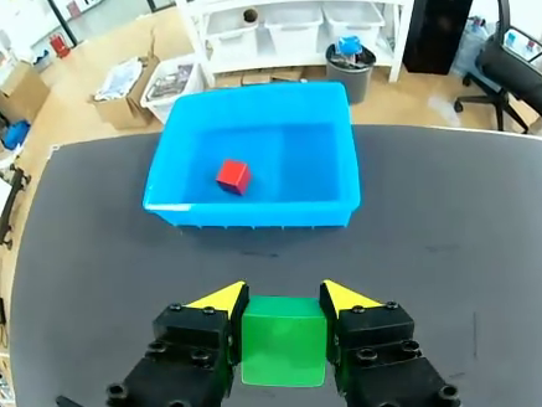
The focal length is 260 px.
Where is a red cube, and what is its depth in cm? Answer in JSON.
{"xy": [233, 176], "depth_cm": 29.9}
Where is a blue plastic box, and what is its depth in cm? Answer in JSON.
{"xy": [289, 129], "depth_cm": 35.7}
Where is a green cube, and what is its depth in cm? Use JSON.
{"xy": [283, 329], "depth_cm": 8.4}
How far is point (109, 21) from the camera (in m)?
2.238
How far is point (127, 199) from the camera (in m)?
0.330
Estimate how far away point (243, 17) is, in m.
1.037
